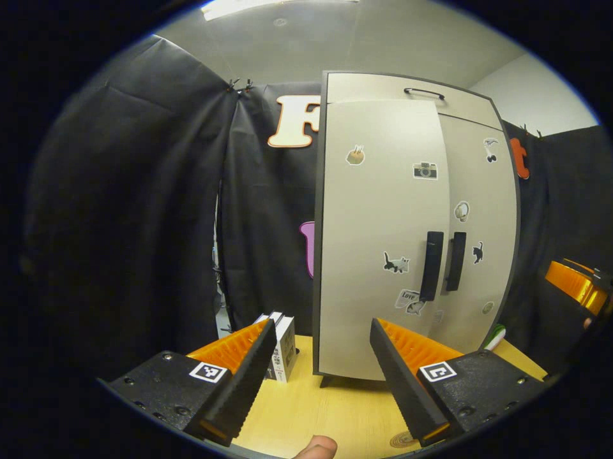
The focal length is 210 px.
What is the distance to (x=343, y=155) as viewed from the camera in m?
0.372

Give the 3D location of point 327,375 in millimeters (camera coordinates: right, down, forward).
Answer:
(46, 459, 424)

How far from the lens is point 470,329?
0.328 meters

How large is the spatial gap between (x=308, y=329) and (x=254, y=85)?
1.331 metres

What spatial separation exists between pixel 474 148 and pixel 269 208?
2.316 ft

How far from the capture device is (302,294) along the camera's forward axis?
0.782 m

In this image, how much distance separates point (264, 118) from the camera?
0.732 meters

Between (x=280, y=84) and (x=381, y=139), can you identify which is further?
(x=280, y=84)

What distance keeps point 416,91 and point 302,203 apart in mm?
572

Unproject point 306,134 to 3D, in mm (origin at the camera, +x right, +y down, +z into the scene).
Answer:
(-5, -410, 701)

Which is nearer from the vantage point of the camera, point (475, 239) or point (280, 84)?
point (475, 239)

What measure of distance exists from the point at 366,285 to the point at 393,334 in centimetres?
26.8

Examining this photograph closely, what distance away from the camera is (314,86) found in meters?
0.686

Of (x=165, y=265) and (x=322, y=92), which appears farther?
(x=165, y=265)

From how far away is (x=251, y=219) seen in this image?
0.770 m

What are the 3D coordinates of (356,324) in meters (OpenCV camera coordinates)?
(0.103, 0.232, 0.382)

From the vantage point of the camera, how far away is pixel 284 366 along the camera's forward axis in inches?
19.49

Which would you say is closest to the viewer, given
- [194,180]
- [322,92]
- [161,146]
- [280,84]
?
[322,92]

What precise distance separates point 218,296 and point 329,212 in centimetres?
67.1

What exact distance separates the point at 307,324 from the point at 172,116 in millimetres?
1031

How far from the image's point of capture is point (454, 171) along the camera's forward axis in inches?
12.95

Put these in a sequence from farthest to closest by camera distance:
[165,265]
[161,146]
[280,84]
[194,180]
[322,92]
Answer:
1. [280,84]
2. [194,180]
3. [165,265]
4. [161,146]
5. [322,92]

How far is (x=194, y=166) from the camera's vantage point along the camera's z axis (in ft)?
1.998
